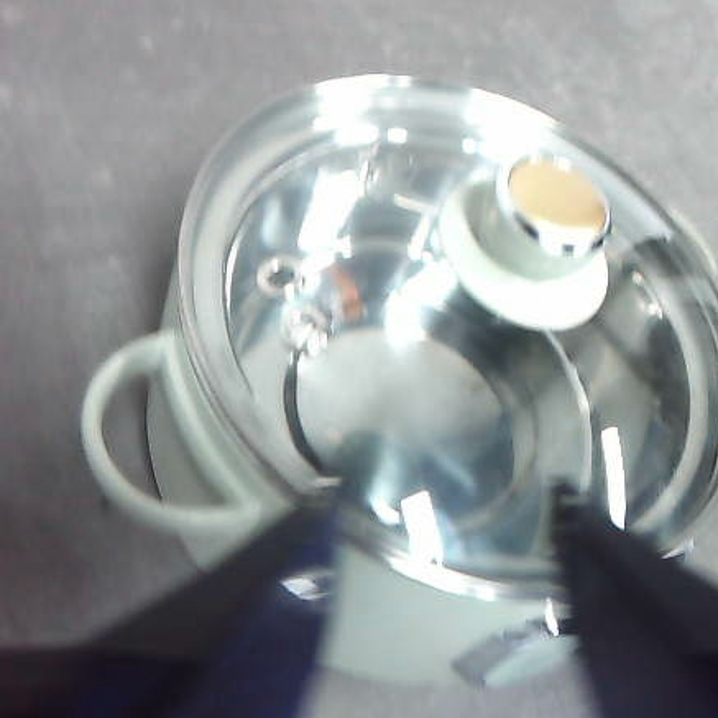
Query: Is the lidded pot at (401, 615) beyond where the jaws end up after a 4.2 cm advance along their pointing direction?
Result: Yep.
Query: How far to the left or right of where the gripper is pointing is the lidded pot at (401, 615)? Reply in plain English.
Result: To be in line with the lidded pot at (401, 615), the fingertips should slide 1.5 cm left.
